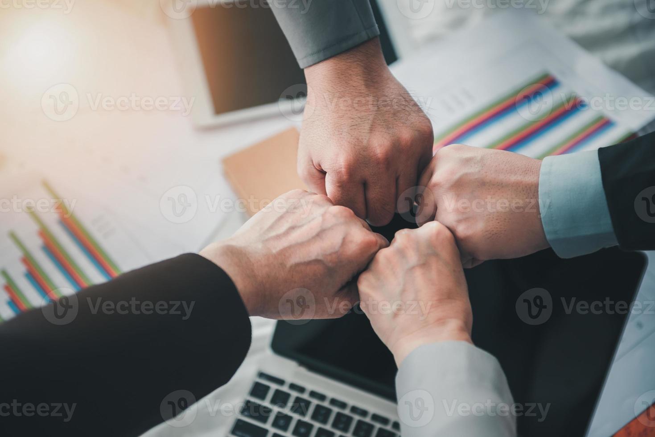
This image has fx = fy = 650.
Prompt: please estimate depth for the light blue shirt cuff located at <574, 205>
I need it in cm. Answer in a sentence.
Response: From the viewpoint of this photo, the light blue shirt cuff located at <574, 205> is 54.7 centimeters away.

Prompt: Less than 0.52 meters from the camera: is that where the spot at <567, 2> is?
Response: No.

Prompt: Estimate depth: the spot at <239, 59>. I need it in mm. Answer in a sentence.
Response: The camera sees the spot at <239, 59> at a depth of 740 millimeters.

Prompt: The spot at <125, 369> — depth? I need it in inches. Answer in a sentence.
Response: The distance from the camera to the spot at <125, 369> is 18.5 inches.

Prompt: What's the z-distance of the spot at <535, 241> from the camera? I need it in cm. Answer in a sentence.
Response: The range from the camera to the spot at <535, 241> is 56.6 centimeters.

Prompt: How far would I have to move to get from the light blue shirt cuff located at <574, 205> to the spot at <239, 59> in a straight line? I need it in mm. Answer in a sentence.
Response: The direct distance between the light blue shirt cuff located at <574, 205> and the spot at <239, 59> works out to 403 millimeters.

